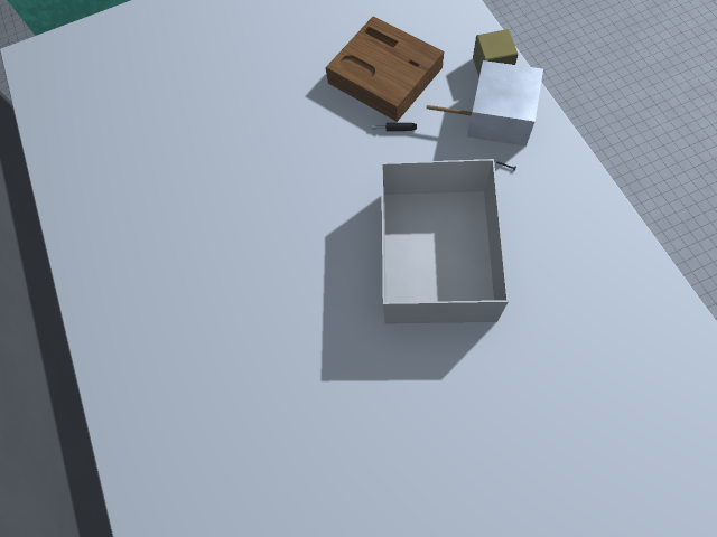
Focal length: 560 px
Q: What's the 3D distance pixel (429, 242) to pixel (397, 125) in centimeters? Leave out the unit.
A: 16
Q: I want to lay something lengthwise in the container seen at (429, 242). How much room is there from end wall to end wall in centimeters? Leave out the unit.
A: 15
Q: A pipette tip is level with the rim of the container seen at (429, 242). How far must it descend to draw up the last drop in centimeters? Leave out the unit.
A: 6
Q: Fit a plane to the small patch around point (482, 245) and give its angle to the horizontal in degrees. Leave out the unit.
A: 1
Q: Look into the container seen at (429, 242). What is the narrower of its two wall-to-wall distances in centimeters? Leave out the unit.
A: 11
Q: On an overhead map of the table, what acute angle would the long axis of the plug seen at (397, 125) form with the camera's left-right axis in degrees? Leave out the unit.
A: 2
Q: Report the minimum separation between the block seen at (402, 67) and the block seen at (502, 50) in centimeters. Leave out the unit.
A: 4
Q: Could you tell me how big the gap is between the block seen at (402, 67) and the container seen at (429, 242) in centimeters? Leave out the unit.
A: 10
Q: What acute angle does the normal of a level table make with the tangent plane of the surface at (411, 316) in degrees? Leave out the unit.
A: 0
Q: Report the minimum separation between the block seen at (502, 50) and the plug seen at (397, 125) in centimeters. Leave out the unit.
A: 10
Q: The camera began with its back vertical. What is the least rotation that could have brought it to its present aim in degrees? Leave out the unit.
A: 68
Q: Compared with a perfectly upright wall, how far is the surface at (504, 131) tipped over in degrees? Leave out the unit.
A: 0
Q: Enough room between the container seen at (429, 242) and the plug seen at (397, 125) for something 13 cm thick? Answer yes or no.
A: No
